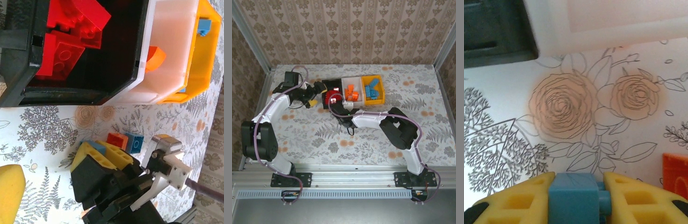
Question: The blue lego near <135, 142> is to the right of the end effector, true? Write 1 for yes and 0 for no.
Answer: 1

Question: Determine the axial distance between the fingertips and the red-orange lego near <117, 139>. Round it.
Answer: 19 cm

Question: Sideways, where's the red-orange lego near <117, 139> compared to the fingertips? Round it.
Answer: 1 cm left

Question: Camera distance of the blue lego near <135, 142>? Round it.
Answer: 36 cm

